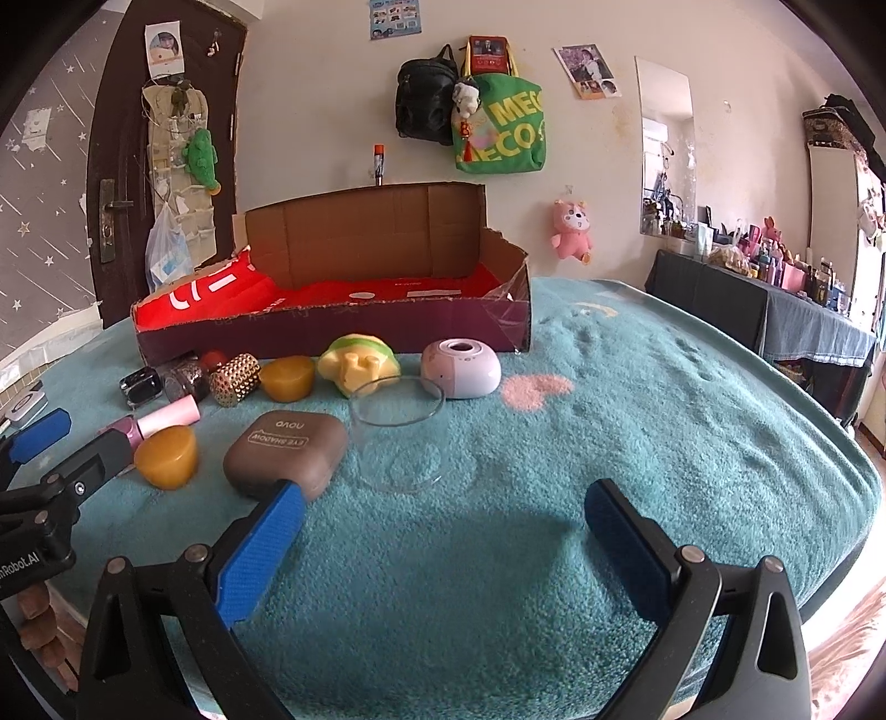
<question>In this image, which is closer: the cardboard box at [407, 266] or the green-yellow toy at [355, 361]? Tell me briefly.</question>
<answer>The green-yellow toy sits closer.</answer>
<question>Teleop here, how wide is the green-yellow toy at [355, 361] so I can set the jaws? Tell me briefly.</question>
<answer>About 4.2 cm, judging by the image.</answer>
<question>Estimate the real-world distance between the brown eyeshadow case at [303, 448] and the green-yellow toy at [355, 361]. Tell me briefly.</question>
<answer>Looks like 6.2 cm.</answer>
